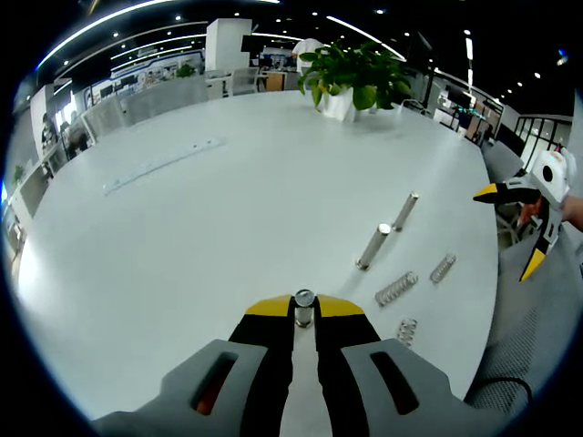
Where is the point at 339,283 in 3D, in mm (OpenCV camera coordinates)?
(38, 68, 173)

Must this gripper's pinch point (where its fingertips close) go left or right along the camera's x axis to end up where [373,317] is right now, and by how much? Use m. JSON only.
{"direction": "right", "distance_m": 0.064}

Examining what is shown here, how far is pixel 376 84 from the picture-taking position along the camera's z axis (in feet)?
1.463

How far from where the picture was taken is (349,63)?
1.358ft

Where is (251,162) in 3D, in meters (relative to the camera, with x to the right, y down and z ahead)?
(-0.083, -0.087, 0.323)

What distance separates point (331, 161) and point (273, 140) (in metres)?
0.141

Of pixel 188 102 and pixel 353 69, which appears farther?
pixel 188 102

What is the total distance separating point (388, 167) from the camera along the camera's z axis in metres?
0.365

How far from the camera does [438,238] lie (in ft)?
0.744

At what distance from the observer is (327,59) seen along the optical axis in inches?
17.70

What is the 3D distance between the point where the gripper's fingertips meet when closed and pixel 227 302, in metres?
0.078

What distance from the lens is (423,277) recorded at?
7.07 inches

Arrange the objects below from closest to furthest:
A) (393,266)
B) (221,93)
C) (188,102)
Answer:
(393,266) → (188,102) → (221,93)

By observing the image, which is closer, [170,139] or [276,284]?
[276,284]

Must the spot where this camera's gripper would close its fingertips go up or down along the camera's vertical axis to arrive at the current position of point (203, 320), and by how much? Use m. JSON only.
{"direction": "down", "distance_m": 0.035}

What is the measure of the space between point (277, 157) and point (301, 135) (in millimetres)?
138

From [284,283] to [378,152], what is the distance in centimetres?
37.9

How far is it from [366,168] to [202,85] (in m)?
0.913

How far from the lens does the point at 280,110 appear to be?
24.35 inches

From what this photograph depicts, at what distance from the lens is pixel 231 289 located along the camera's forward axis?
15.8 centimetres

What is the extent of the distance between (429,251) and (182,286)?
0.288 m

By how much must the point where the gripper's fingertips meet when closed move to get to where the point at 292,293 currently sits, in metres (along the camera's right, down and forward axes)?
(-0.009, 0.014, 0.047)

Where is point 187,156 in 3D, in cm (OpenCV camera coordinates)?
(-22.8, -11.5, 33.3)

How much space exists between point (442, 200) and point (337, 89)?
44.1 centimetres

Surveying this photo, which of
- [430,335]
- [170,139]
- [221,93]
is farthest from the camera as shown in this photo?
[221,93]

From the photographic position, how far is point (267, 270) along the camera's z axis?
0.178 meters

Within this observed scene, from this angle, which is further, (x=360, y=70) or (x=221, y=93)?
(x=221, y=93)
